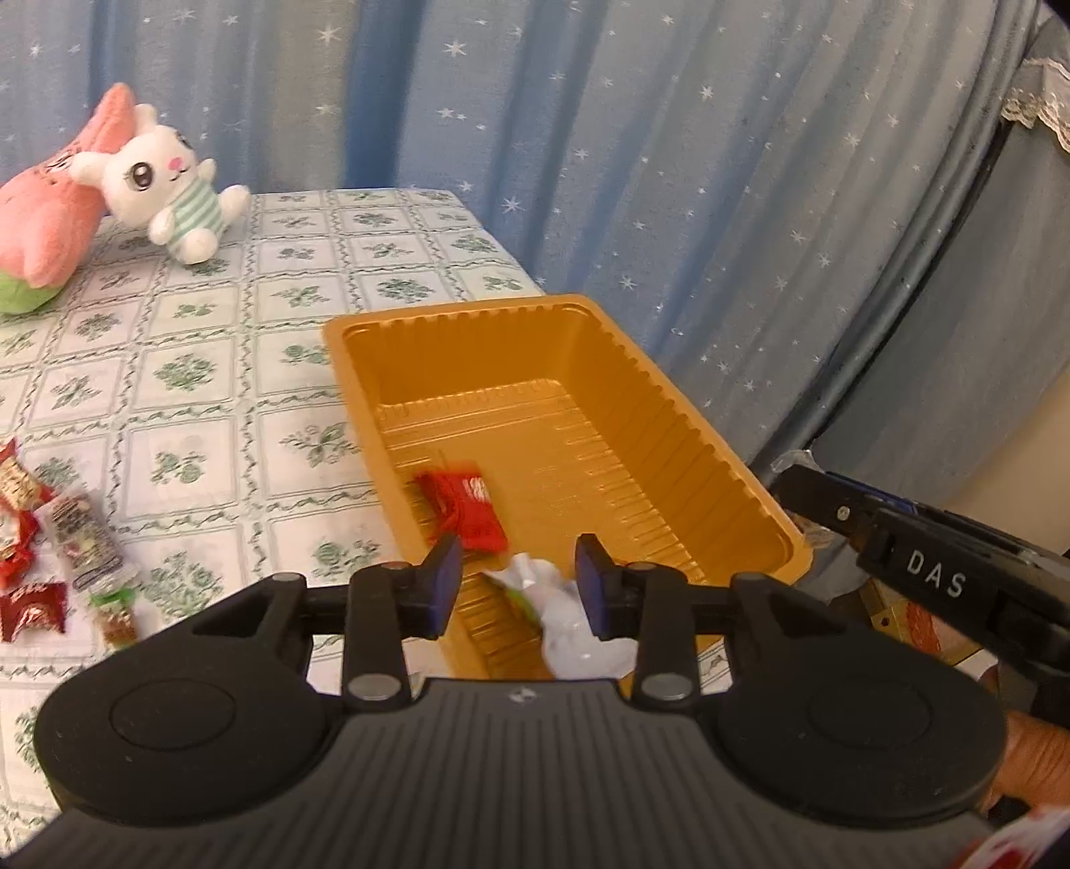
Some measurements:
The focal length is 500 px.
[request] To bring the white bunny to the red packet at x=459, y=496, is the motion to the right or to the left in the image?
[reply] right
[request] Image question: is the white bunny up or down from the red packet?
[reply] up
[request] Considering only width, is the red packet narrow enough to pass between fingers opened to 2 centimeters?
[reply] No.
